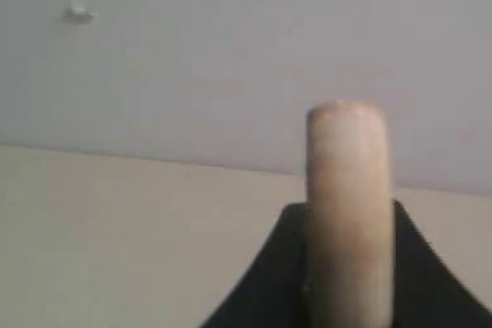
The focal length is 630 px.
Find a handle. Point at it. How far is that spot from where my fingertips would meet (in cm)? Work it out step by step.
Where the fingertips would meet: at (340, 251), depth ~ 12.0 cm
Handle: at (347, 201), depth ~ 8.0 cm
Ahead = object depth - fingertip depth = 8.0 - 12.0 = -4.0 cm
Right of the fingertips ~ 0.0 cm
Down from the fingertips ~ -1.7 cm
Straight-line distance = sqrt(ahead**2 + right**2 + down**2) = sqrt((-4.0)**2 + 0.0**2 + (-1.7)**2) = 4.3 cm
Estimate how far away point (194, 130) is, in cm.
50.9
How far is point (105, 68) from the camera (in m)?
0.509
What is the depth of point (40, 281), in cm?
38.8
